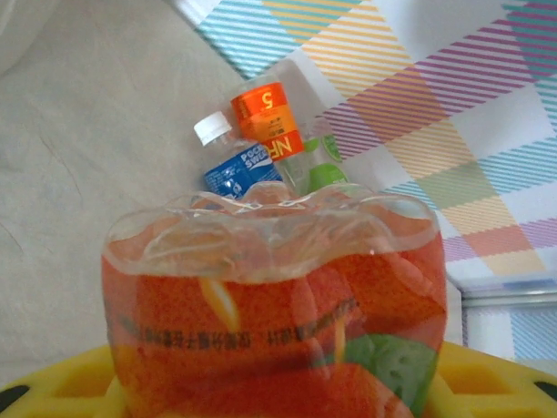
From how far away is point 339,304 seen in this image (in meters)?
0.06

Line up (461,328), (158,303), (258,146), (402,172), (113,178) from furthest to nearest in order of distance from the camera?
(461,328) → (402,172) → (258,146) → (113,178) → (158,303)

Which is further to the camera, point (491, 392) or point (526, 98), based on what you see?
point (526, 98)

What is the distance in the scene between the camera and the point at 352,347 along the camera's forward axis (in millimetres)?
54

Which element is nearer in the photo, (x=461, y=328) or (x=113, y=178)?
(x=113, y=178)

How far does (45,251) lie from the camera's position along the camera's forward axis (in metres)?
0.24

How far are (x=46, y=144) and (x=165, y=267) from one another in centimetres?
25.8

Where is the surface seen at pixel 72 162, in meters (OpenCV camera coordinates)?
(-0.156, -0.035, 0.269)

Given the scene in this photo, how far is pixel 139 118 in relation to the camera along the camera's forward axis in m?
0.32

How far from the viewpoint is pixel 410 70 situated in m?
0.39

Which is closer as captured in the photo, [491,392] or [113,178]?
[491,392]

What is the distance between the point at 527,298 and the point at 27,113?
0.87 metres

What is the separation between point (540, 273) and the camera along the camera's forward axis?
26.55 inches

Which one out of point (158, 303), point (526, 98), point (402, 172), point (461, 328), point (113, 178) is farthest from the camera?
point (461, 328)

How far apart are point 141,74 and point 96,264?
18.0 centimetres

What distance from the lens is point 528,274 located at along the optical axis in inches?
27.01

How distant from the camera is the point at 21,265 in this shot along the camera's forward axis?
230 millimetres

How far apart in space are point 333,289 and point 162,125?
0.32 m

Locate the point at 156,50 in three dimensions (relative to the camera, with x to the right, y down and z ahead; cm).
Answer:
(-11.9, -15.6, 35.0)

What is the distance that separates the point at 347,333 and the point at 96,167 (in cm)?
27.9

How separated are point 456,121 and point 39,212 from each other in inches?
17.19

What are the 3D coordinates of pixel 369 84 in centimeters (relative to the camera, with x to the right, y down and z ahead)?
(10.5, -14.4, 41.3)

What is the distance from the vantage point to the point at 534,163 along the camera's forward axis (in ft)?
1.50
